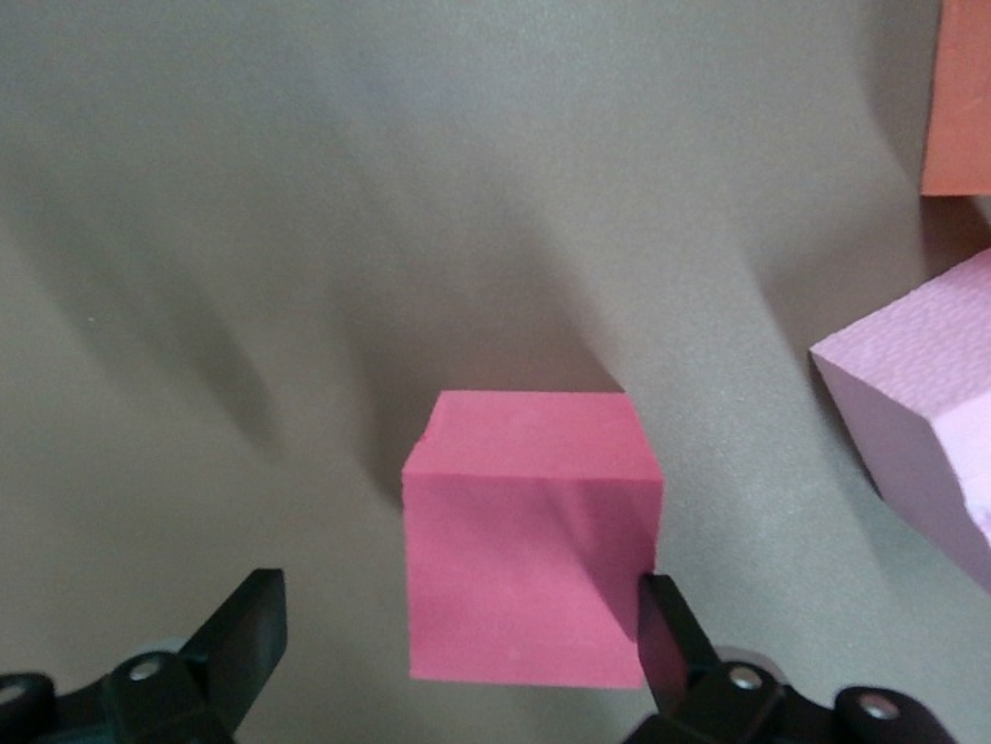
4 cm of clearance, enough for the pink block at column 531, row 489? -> no
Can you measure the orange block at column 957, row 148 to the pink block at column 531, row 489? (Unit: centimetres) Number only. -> 14.0
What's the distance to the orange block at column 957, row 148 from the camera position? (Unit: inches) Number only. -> 6.0
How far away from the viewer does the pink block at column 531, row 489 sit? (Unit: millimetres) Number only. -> 137
